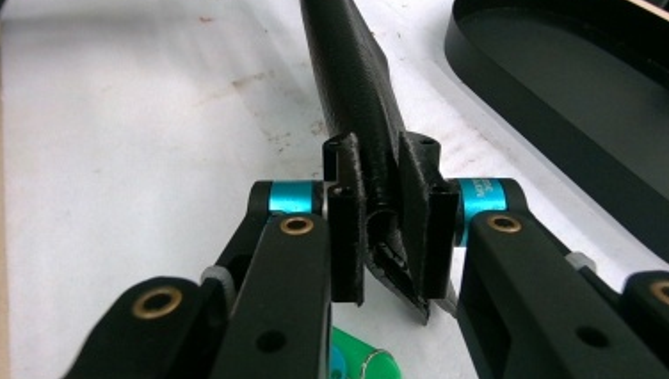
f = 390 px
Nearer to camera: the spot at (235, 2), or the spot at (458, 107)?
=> The spot at (458, 107)
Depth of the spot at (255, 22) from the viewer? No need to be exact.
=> ~321 mm
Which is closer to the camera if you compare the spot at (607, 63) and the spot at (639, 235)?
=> The spot at (639, 235)
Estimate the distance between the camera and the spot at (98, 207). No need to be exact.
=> ~207 mm
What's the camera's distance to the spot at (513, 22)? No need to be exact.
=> ~327 mm
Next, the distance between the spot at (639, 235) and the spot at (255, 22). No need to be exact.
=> ~304 mm
